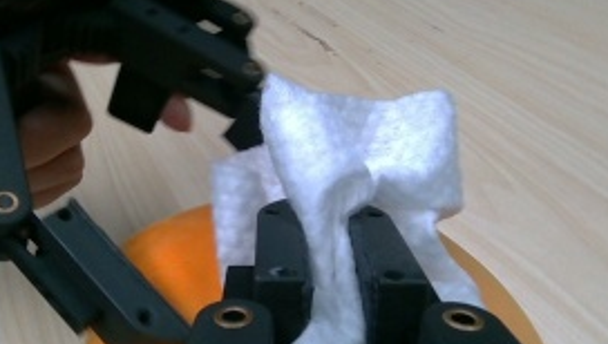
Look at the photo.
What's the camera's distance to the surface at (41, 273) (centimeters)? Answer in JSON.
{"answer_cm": 10.2}
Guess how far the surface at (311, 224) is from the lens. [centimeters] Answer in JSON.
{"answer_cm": 8.9}
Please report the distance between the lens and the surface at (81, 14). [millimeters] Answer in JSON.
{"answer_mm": 140}
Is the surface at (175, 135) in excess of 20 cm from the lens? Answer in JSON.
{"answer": true}
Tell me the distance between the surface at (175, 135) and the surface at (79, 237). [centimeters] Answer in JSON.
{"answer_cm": 21.4}
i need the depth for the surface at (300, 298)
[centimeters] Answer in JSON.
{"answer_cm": 7.4}
